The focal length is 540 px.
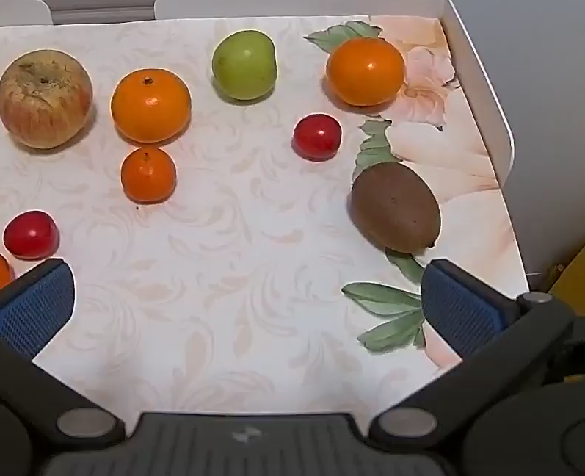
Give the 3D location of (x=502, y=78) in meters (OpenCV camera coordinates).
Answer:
(0.279, -0.197, 0.660)

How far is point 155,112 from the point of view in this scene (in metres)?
0.368

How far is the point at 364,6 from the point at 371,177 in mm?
215

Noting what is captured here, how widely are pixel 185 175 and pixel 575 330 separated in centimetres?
32.5

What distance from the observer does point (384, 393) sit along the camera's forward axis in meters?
0.299

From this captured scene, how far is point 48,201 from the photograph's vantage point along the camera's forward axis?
359 millimetres

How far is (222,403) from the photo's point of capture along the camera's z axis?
0.291 metres

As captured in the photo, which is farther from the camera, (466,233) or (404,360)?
(466,233)

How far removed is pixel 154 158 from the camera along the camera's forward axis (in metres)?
0.349

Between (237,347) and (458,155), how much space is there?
218 millimetres

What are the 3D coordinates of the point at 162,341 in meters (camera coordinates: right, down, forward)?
(-0.074, 0.062, 0.310)

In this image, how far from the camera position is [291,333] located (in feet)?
1.044

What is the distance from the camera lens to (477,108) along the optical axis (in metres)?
0.417

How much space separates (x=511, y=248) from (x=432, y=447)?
320 mm

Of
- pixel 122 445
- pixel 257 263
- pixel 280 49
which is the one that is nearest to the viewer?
pixel 122 445

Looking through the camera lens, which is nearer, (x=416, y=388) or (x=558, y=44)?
(x=416, y=388)

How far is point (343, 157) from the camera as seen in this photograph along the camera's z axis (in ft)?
1.299
